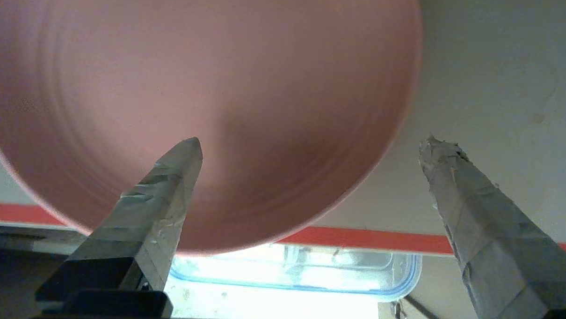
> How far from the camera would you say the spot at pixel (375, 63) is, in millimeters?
Approx. 152 mm.
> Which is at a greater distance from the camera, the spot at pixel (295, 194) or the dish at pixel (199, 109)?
The dish at pixel (199, 109).
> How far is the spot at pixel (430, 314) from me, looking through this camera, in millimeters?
Approx. 349 mm.
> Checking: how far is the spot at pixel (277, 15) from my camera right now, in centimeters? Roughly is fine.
Approx. 17 cm.
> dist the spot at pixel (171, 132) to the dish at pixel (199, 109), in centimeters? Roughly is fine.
Approx. 2 cm.
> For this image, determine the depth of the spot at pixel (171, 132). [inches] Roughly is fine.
Approx. 6 in.
